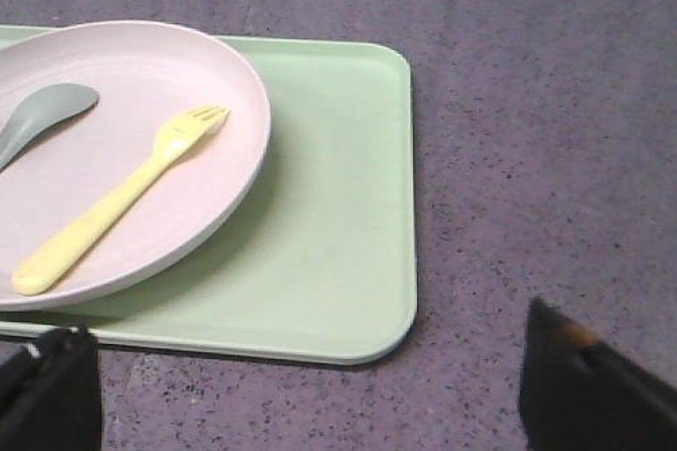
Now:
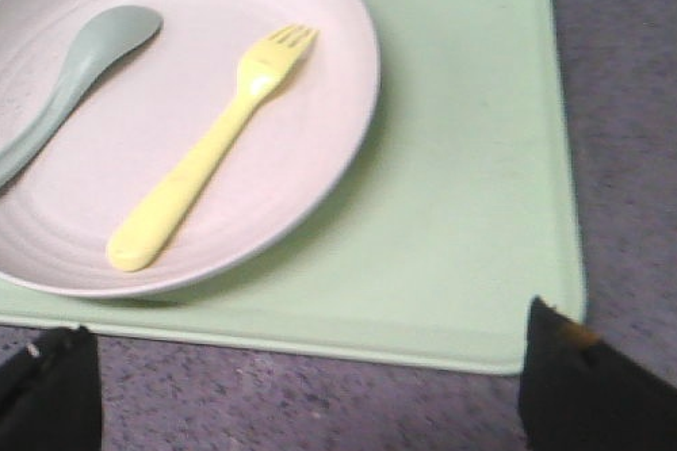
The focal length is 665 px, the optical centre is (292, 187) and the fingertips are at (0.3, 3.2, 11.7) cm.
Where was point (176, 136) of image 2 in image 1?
[94, 187]
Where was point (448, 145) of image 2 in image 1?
[326, 205]
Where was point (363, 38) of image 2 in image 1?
[262, 116]
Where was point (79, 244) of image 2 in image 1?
out of view
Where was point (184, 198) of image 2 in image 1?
[89, 237]
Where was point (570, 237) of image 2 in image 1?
[411, 272]
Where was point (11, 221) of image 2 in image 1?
out of view
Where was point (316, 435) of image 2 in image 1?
[190, 415]
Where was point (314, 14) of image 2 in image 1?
[228, 97]
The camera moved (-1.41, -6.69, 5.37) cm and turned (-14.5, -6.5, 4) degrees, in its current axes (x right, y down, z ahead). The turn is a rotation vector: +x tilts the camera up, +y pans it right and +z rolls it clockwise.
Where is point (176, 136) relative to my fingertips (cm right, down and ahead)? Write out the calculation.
In image 1: (94, 187)
Lens distortion: small
Without the rotation = (94, 187) rotated by (14.5, 6.5, -4) degrees = (164, 29)
Disparity in y = 29 - 136 = -107 px
Pixels from centre = 29 - 187 = -158 px
Depth = (focal length * move down - pixels from centre * move ahead) / disparity = (665 * (-6.69) - (-158) * 5.37) / (-107) = (-4448.85 - (-848.46)) / (-107) = -3600.39 / (-107) = 33.6 cm
Right of the camera = (x - centre x) * depth / focal length = (176 - 292) * 33.6 / 665 = -5.9 cm
Down from the camera = (y - centre y) * depth / focal length = (136 - 187) * 33.6 / 665 = -2.6 cm
From the fingertips = (right, down, depth) - fingertips = (-5.9, -2.6, 33.6) - (0.3, 3.2, 11.7) = (-6.2, -5.8, 21.9) cm
Is that point where the fingertips would close? no
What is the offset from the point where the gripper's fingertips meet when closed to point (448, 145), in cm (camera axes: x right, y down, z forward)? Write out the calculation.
In image 1: (326, 205)
Lens distortion: small
Without the rotation = (326, 205) rotated by (14.5, 6.5, -4) degrees = (400, 28)
Disparity in y = 28 - 145 = -117 px
Pixels from centre = 28 - 187 = -159 px
Depth = (focal length * move down - pixels from centre * move ahead) / disparity = (665 * (-6.69) - (-159) * 5.37) / (-117) = (-4448.85 - (-853.83)) / (-117) = -3595.02 / (-117) = 30.7 cm
Right of the camera = (x - centre x) * depth / focal length = (448 - 292) * 30.7 / 665 = 7.2 cm
Down from the camera = (y - centre y) * depth / focal length = (145 - 187) * 30.7 / 665 = -1.9 cm
From the fingertips = (right, down, depth) - fingertips = (7.2, -1.9, 30.7) - (0.3, 3.2, 11.7) = (6.9, -5.1, 19.0) cm
Is that point where the fingertips would close? no
